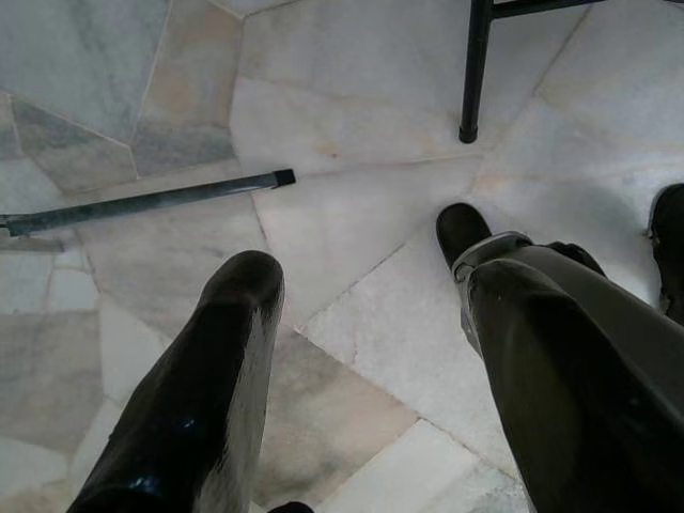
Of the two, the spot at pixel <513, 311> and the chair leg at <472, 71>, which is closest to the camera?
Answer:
spot at pixel <513, 311>
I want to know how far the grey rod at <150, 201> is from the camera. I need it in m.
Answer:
0.494
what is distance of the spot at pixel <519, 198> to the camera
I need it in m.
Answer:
0.594
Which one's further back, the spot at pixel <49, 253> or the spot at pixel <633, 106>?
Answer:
spot at pixel <49, 253>
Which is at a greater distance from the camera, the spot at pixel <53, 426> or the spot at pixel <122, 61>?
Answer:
spot at pixel <53, 426>
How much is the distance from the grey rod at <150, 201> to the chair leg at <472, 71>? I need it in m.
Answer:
0.388
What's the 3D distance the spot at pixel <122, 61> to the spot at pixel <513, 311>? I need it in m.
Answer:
0.750
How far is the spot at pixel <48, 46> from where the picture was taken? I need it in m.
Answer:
0.674
